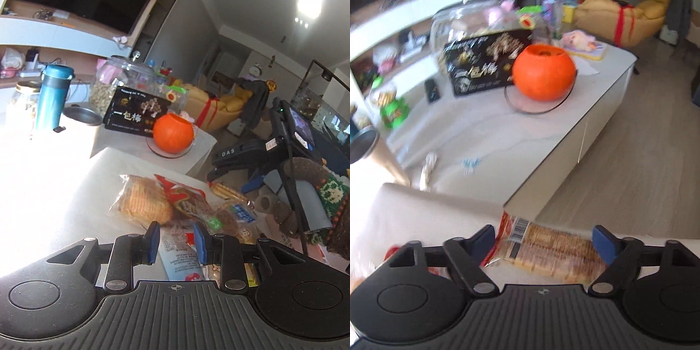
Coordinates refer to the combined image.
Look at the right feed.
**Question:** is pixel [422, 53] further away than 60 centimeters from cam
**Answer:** Yes.

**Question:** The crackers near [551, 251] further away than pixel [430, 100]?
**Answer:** No.

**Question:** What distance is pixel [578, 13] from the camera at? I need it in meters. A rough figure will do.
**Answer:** 1.12

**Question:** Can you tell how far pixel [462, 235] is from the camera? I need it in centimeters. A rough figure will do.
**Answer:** 17

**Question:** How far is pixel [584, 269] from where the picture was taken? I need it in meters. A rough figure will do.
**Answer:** 0.13

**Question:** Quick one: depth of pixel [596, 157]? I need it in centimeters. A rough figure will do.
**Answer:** 87

